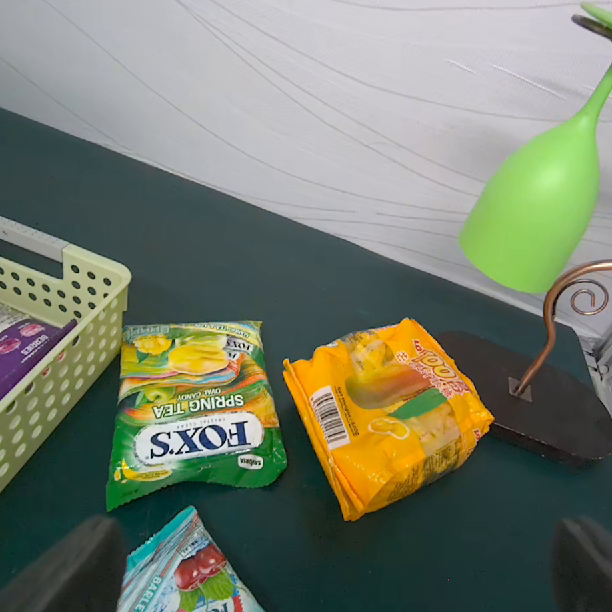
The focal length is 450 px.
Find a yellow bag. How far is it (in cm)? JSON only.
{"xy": [398, 421], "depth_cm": 38.4}
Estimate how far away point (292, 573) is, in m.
0.327
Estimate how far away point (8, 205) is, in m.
0.527
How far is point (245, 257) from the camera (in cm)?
58.4
